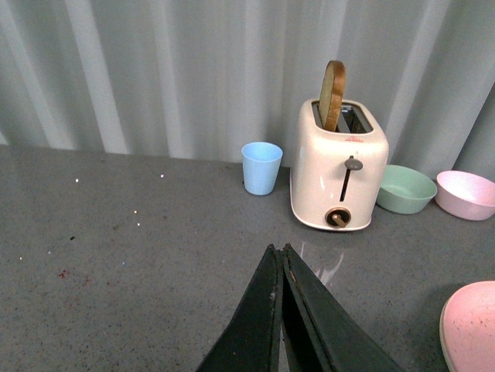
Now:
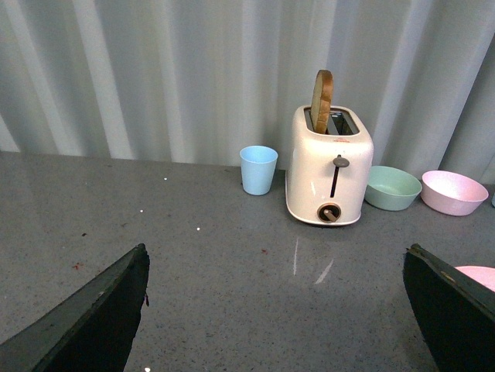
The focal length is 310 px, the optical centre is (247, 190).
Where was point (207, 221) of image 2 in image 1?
[206, 224]
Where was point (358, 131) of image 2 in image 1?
[371, 129]
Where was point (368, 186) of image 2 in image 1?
[380, 188]
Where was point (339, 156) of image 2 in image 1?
[351, 157]
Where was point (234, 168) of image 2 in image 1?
[235, 165]
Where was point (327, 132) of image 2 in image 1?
[337, 129]
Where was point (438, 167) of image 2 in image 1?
[453, 166]
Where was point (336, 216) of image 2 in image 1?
[345, 221]
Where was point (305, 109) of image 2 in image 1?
[313, 103]
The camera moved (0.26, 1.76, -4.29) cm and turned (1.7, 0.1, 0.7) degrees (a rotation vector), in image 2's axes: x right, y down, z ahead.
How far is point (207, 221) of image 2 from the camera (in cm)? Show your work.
In image 1: (206, 224)
Lens distortion: small
With the camera's turn undone = (206, 224) rotated by (-1.7, -0.1, -0.7) degrees = (206, 234)
Disparity in y = 234 − 221 = 13 px
Pixels from centre = 234 − 190 = 44 px
Depth = (focal length × move down − pixels from centre × move ahead) ÷ disparity = (310 × 1.76 − 44 × (-4.29)) ÷ 13 = (545.6 − (-188.76)) ÷ 13 = 734.36 ÷ 13 = 56.5 cm
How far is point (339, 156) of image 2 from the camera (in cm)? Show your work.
In image 1: (351, 157)
Lens distortion: small
With the camera's turn undone = (351, 157) rotated by (-1.7, -0.1, -0.7) degrees = (350, 165)
Disparity in x = 350 − 339 = 11 px
Pixels from centre = 350 − 247 = 103 px
Depth = (focal length × move right − pixels from centre × move ahead) ÷ disparity = (310 × 0.26 − 103 × (-4.29)) ÷ 11 = (80.6 − (-441.87)) ÷ 11 = 522.47 ÷ 11 = 47.5 cm
